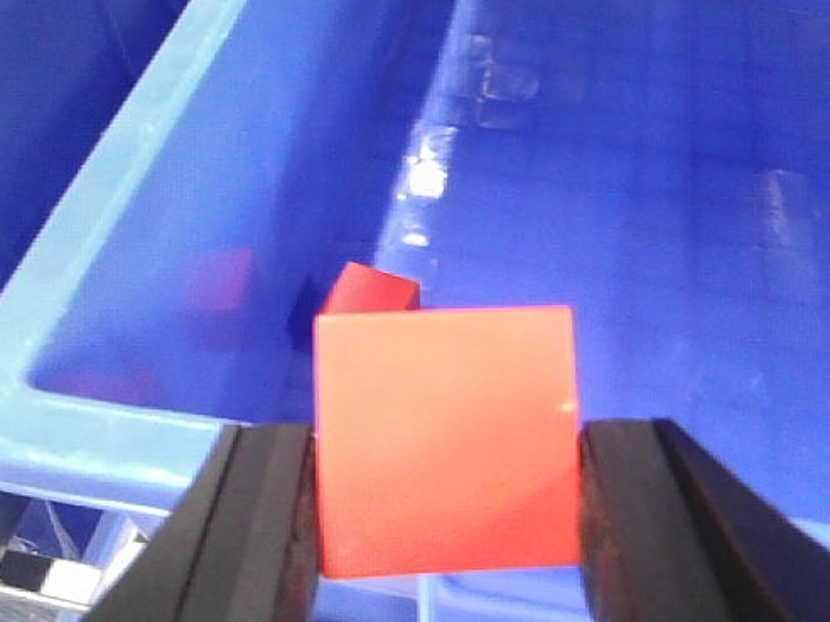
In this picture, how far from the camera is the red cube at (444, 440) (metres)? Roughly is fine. Roughly 0.11 metres
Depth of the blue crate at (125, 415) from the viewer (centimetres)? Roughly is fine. Roughly 19 centimetres
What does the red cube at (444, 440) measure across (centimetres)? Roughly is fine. Roughly 3 centimetres
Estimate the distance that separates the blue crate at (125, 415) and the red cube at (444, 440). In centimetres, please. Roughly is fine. Roughly 11 centimetres
